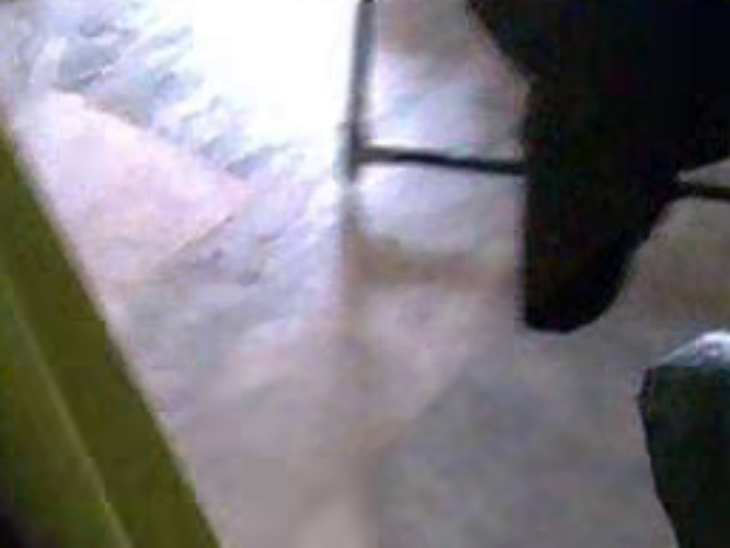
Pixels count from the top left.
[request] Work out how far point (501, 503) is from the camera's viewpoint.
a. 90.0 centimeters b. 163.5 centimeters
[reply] a
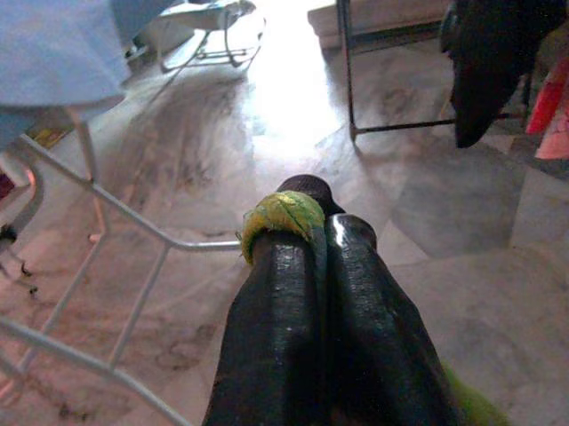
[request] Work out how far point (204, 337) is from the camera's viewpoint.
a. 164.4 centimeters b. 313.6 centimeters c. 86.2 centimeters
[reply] c
